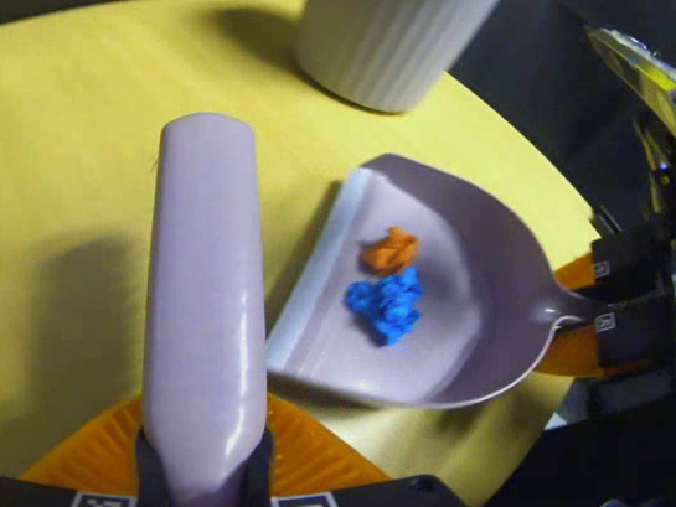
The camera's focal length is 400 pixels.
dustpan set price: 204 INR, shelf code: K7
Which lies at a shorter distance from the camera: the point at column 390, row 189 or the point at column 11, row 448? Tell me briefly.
The closer one is the point at column 11, row 448.
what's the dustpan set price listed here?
The dustpan set is listed at 204 INR.
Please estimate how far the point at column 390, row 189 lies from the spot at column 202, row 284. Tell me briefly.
Around 23.4 centimetres.
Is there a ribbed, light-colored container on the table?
Yes, one is standing near the top of the view.
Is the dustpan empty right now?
No, there are crumpled bits sitting in it.
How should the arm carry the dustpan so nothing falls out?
Keep it level, open edge tipped slightly up.
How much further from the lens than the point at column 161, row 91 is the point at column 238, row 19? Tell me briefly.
Close to 11.3 centimetres.
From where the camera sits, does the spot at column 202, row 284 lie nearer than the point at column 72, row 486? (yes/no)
No
